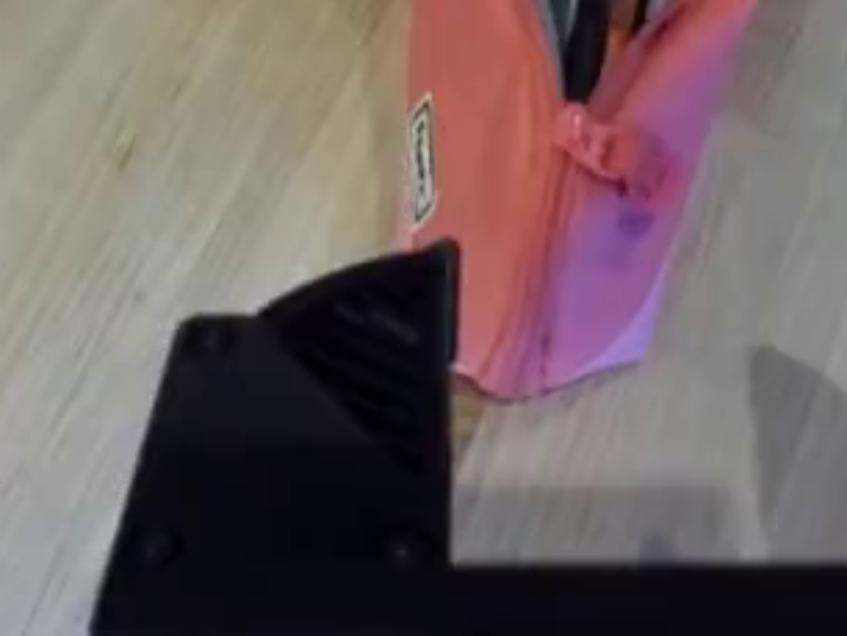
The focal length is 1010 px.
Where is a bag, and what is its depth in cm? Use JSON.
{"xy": [557, 134], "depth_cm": 24.4}
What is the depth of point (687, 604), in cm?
9.0
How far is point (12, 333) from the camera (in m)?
0.324
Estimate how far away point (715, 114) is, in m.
0.350
